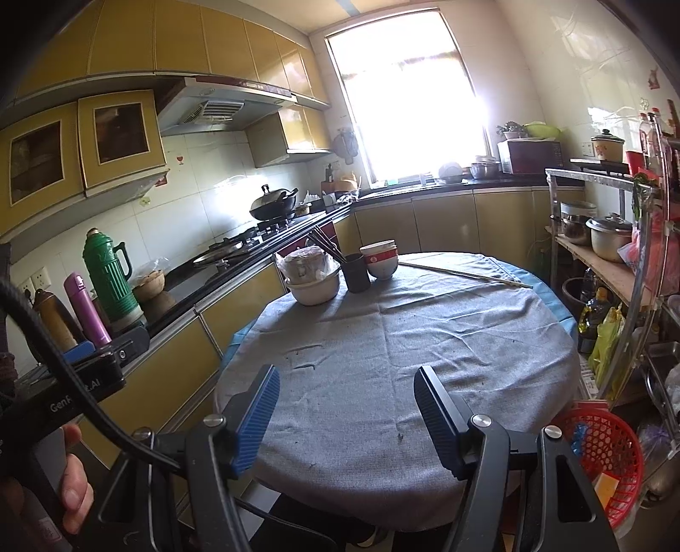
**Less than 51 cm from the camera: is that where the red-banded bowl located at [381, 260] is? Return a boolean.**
False

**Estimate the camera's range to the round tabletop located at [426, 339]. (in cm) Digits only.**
52.4

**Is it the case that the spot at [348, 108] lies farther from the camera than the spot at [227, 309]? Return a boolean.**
True

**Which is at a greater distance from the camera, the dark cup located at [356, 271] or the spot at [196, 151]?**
spot at [196, 151]

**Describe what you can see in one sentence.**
A kitchen with yellow cabinets and a bright window, where a round table covered with a grey cloth holds some bowls and a dark holder, and a metal shelf stands on the right.

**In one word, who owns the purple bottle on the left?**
Unknown

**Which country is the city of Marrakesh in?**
Marrakesh is in Morocco.

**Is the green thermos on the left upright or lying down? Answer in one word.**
Upright

